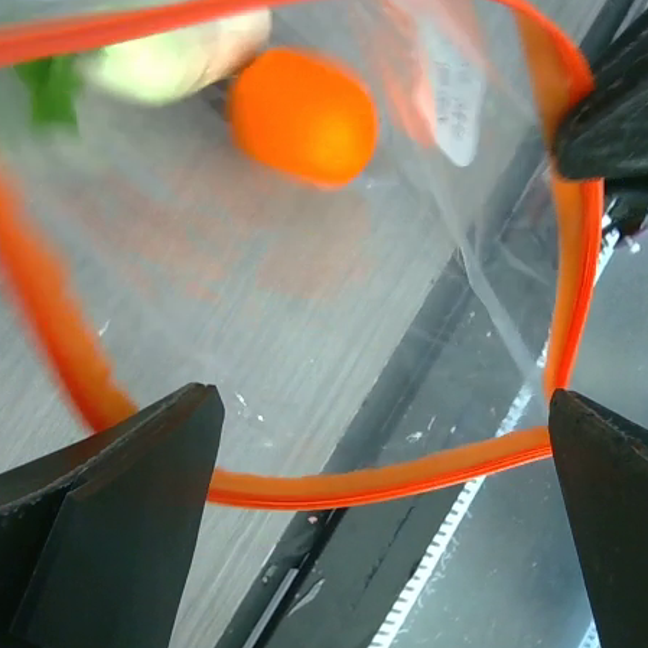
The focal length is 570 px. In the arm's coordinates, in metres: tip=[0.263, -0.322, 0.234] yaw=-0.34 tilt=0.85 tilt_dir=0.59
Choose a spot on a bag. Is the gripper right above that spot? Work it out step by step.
Bag: at (178, 227)
Going straight down, the gripper lands at: (171, 282)
Gap right in the image ≈ 0.006 m
Gap up in the image ≈ 0.032 m
Image right, in the arm's axes = (cos(yaw), sin(yaw)) = (cos(-0.34), sin(-0.34)) = (0.943, -0.333)
Image up, in the arm's axes = (-sin(yaw), cos(yaw)) = (0.333, 0.943)
Move = gap right × image right + gap up × image up = 0.006 × (0.943, -0.333) + 0.032 × (0.333, 0.943) = (0.016, 0.028) m
Goal = tip + move = (0.263, -0.322) + (0.016, 0.028) = (0.279, -0.294) m
Distance to move = √(0.016² + 0.028²) = 0.032 m
Lined up (within 0.02 m)? 0.032 ≥ 0.02, so no
